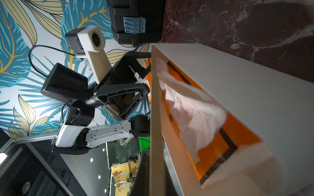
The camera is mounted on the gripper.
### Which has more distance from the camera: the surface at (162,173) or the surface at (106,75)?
the surface at (106,75)

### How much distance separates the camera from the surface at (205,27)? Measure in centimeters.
roughly 19.5 centimeters

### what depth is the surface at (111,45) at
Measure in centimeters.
roughly 60.0 centimeters

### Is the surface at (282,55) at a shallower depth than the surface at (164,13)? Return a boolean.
true

